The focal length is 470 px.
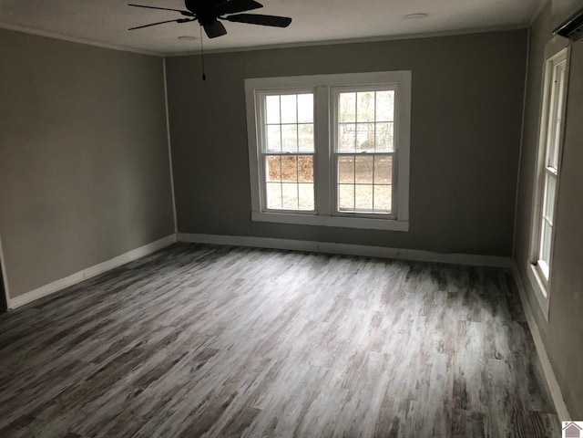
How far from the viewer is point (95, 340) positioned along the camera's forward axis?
12.3ft

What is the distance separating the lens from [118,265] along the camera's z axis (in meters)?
5.71

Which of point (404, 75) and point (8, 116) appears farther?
point (404, 75)

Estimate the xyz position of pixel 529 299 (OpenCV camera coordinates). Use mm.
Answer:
(1997, 676, 3922)

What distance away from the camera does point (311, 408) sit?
281 cm

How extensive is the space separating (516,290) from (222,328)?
2.86m

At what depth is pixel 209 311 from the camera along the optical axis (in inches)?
168

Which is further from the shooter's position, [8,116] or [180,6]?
[8,116]

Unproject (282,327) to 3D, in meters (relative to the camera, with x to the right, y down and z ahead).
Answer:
(-0.07, 0.91, 3.92)

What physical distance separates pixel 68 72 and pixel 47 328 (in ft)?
8.62

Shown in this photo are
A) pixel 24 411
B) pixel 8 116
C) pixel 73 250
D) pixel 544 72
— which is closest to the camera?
pixel 24 411

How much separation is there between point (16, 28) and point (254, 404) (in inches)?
155

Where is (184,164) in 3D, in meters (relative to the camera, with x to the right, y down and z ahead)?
(-1.50, -0.76, 6.54)

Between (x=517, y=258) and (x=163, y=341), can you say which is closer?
(x=163, y=341)

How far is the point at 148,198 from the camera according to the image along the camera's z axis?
20.3ft

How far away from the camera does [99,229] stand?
541 centimetres

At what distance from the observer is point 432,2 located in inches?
149

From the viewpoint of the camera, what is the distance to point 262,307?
171 inches

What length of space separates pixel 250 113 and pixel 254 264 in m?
1.94

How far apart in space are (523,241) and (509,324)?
962mm

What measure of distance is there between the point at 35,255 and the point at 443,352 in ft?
12.8

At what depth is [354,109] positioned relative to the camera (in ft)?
18.5

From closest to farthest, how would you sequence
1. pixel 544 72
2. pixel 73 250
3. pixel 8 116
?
pixel 544 72, pixel 8 116, pixel 73 250
